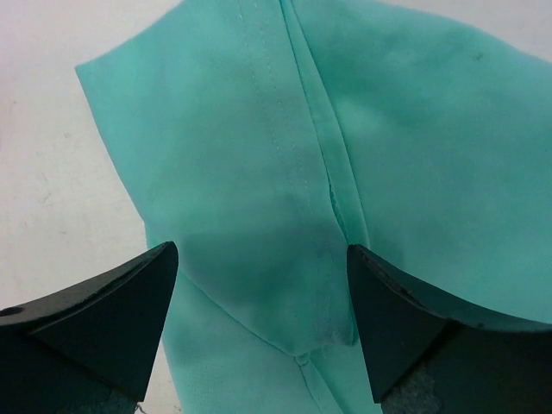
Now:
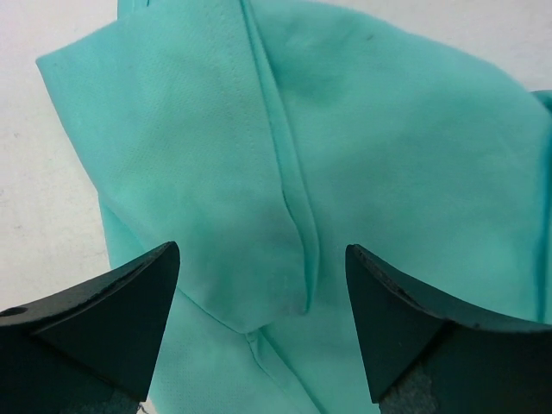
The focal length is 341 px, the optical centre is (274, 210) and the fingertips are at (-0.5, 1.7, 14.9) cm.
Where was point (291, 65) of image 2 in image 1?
[384, 83]
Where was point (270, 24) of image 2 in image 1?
[366, 36]
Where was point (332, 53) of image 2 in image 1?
[432, 71]
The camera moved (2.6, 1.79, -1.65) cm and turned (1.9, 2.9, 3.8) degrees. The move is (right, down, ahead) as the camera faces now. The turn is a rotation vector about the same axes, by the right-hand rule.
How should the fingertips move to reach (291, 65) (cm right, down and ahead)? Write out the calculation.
In image 1: (384, 83)
Lens distortion: small
Corrected for the turn = (384, 83) rotated by (-1.9, -2.9, -3.8) degrees = (356, 91)
Parallax in x = 356 - 291 = 65 px
Pixels from centre = 356 - 274 = 82 px
Depth = (focal length × move right - pixels from centre × move ahead) / parallax = (341 × 2.6 - 82 × (-1.65)) / 65 = (886.6 - (-135.3)) / 65 = 1021.9 / 65 = 15.7 cm
Right of the camera = (x - centre x) × depth / focal length = (291 - 274) × 15.7 / 341 = 0.8 cm
Down from the camera = (y - centre y) × depth / focal length = (65 - 210) × 15.7 / 341 = -6.7 cm
From the fingertips = (right, down, depth) - fingertips = (0.8, -6.7, 15.7) - (-0.5, 1.7, 14.9) = (1.3, -8.4, 0.8) cm
Would closing now pinch that exact spot? no
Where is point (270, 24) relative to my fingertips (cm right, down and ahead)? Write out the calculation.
In image 1: (366, 36)
Lens distortion: small
Corrected for the turn = (366, 36) rotated by (-1.9, -2.9, -3.8) degrees = (335, 47)
Parallax in x = 335 - 270 = 65 px
Pixels from centre = 335 - 274 = 61 px
Depth = (focal length × move right - pixels from centre × move ahead) / parallax = (341 × 2.6 - 61 × (-1.65)) / 65 = (886.6 - (-100.65)) / 65 = 987.25 / 65 = 15.2 cm
Right of the camera = (x - centre x) × depth / focal length = (270 - 274) × 15.2 / 341 = -0.2 cm
Down from the camera = (y - centre y) × depth / focal length = (24 - 210) × 15.2 / 341 = -8.3 cm
From the fingertips = (right, down, depth) - fingertips = (-0.2, -8.3, 15.2) - (-0.5, 1.7, 14.9) = (0.3, -10.0, 0.3) cm
Would closing now pinch that exact spot? no
